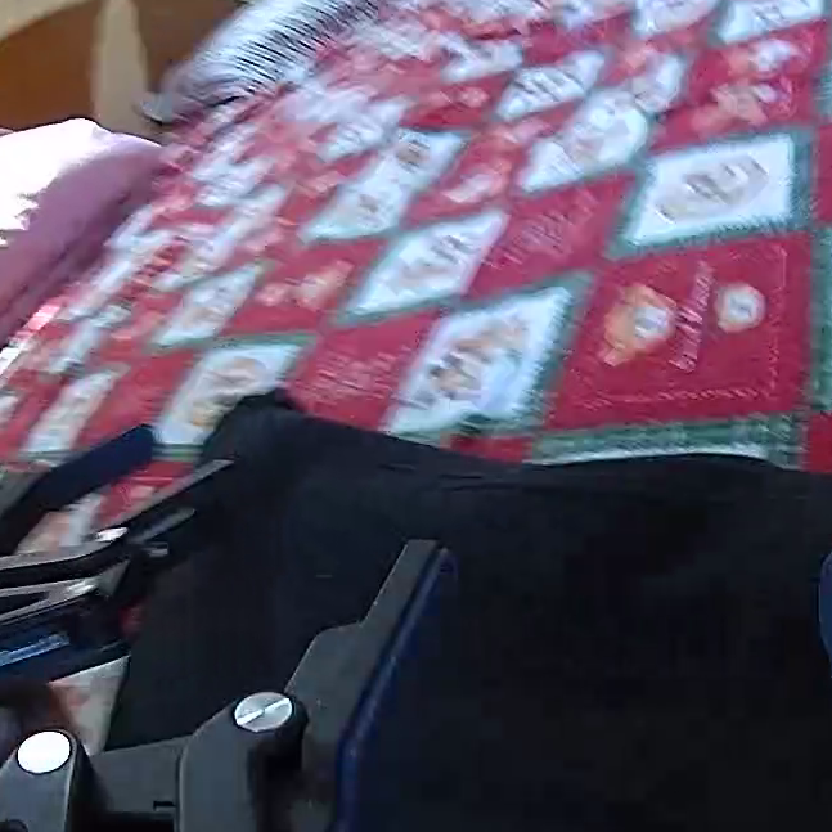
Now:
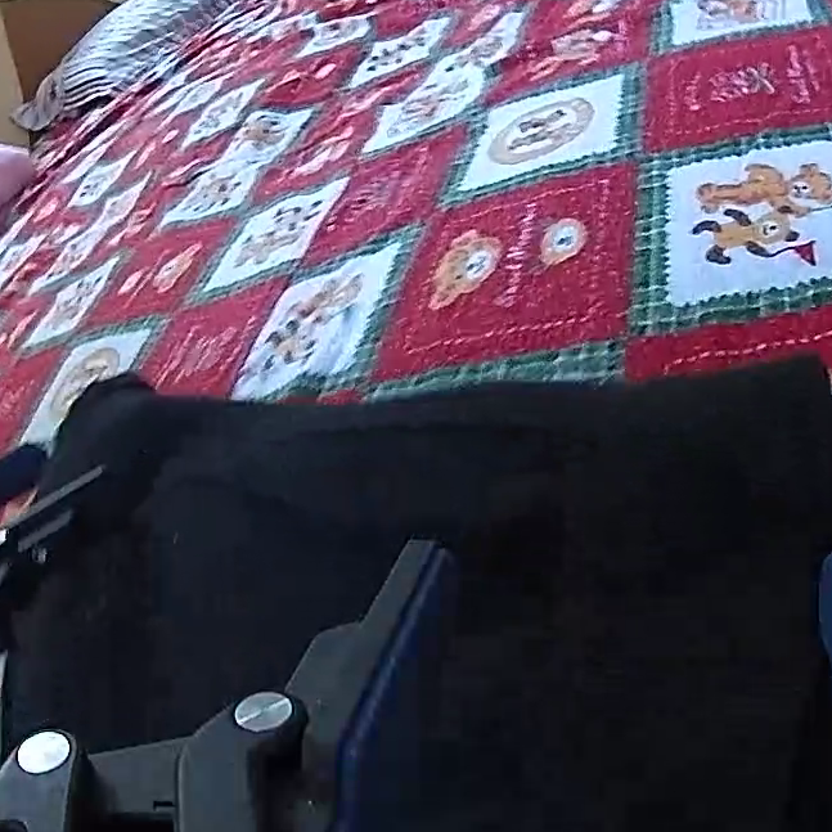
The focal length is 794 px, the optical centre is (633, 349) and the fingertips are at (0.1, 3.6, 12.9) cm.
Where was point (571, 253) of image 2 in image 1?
[750, 322]
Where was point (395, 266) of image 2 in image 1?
[565, 315]
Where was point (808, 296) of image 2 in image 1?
out of view
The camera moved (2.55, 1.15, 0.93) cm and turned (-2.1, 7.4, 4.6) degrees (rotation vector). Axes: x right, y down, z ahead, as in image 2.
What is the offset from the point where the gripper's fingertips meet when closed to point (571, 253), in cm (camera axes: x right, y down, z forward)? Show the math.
Same point in image 1: (750, 322)
Lens distortion: small
Without the rotation = (750, 322) rotated by (2.1, -7.4, -4.6) degrees = (643, 288)
Parallax in x = 643 − 571 = 72 px
Pixels from centre = 643 − 633 = 10 px
Depth = (focal length × move right − pixels from centre × move ahead) ÷ parallax = (794 × 2.55 − 10 × 0.93) ÷ 72 = (2024.7 − 9.3) ÷ 72 = 2015.4 ÷ 72 = 28.0 cm
Right of the camera = (x − centre x) × depth ÷ focal length = (571 − 633) × 28.0 ÷ 794 = -2.2 cm
Down from the camera = (y − centre y) × depth ÷ focal length = (253 − 349) × 28.0 ÷ 794 = -3.4 cm
From the fingertips = (right, down, depth) − fingertips = (-2.2, -3.4, 28.0) − (0.1, 3.6, 12.9) = (-2.3, -7.0, 15.1) cm
Is that point where the fingertips would close? no
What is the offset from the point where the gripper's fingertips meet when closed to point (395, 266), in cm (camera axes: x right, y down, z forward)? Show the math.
Same point in image 1: (565, 315)
Lens distortion: too large to triangulate
Depth by eye ≈ 31.7 cm
Right of the camera ≈ -9.8 cm
Down from the camera ≈ -3.4 cm
From the fingertips = (right, down, depth) − fingertips = (-9.8, -3.4, 31.7) − (0.1, 3.6, 12.9) = (-9.9, -7.0, 18.8) cm
Is that point where the fingertips would close? no
